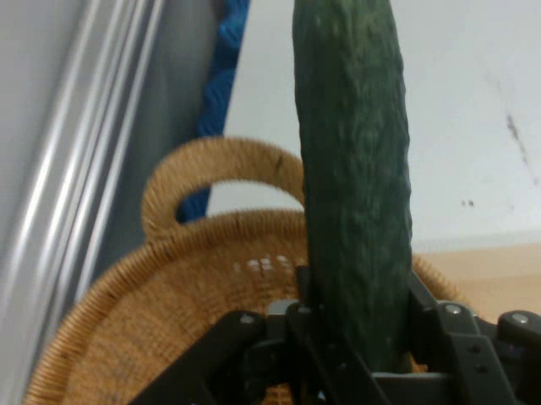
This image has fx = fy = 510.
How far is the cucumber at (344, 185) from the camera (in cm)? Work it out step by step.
Physical size ≈ 2.9 cm
Edges: (304, 189), (409, 180)
Size in pixels = sqrt((409 - 304)^2 + (189 - 180)^2) = 105 px
Depth = focal length * physical size / size in pixels = 510 * 2.9 / 105 = 14.1 cm
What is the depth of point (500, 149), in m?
0.362
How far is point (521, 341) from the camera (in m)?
0.133
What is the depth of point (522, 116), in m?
0.366
